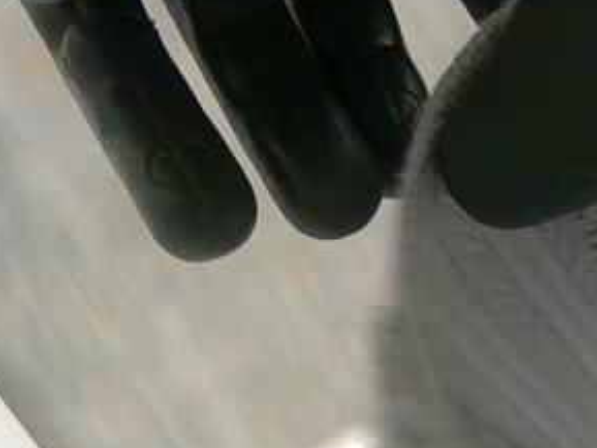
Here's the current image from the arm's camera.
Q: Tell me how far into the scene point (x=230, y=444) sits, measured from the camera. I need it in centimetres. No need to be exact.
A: 73 centimetres.
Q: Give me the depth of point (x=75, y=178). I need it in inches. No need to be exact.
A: 28 inches, roughly.
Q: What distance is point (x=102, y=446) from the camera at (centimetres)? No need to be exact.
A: I'd estimate 73 centimetres.
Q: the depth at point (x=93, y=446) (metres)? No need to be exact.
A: Estimated at 0.73 metres.
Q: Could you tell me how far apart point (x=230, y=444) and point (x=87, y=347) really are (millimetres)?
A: Roughly 148 millimetres in a straight line.
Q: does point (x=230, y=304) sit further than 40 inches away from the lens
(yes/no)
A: No.
